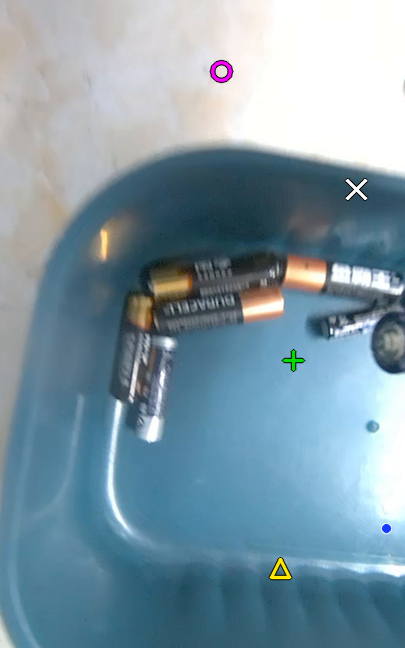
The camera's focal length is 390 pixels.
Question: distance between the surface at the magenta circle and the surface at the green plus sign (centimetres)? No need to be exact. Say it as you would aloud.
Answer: thirteen centimetres

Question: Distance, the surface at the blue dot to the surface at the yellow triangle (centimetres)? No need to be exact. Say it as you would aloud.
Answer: five centimetres

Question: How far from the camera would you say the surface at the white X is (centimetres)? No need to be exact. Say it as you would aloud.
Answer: twelve centimetres

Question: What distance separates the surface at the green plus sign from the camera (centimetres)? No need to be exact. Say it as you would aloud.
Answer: seventeen centimetres

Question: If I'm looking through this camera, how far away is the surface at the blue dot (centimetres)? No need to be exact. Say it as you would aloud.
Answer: seventeen centimetres

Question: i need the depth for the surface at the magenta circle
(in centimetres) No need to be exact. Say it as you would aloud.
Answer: eighteen centimetres

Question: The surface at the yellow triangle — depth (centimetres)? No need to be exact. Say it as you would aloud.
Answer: sixteen centimetres

